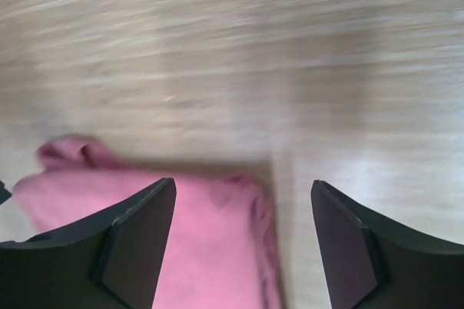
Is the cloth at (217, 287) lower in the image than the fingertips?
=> Yes.
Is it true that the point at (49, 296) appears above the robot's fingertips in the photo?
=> No.
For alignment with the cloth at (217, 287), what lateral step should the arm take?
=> I'd say 2.2 centimetres left.
